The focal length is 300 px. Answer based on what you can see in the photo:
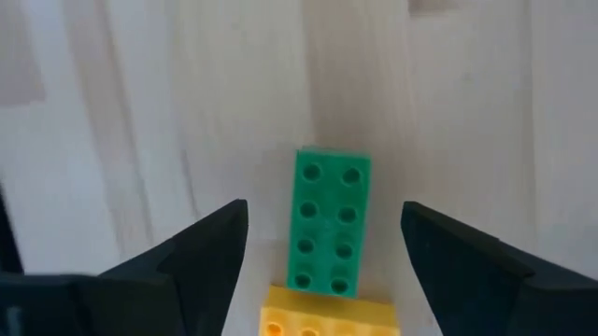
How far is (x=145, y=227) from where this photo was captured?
160 mm

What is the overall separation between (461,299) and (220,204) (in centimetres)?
11.4

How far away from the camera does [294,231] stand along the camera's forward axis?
5.11 inches

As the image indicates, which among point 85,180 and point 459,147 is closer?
point 459,147

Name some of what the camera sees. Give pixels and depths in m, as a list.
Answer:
- yellow block (327, 313): 0.138 m
- green block (327, 219): 0.127 m

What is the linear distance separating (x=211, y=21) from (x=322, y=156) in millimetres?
83

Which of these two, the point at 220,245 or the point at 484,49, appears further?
the point at 484,49

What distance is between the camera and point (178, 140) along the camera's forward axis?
0.495ft

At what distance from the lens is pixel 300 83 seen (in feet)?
0.461

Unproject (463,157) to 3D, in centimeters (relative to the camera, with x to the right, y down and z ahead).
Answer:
(7.6, -0.4, 13.6)

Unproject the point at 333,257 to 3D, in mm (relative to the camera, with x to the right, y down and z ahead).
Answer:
(15, 39, 129)

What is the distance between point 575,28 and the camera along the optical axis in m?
0.121

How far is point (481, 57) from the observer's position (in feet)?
0.418

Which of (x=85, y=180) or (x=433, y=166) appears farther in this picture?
(x=85, y=180)

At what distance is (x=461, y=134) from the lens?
13.5cm

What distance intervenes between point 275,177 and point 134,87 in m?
0.084

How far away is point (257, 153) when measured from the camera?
14.8cm

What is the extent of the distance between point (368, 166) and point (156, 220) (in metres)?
0.115
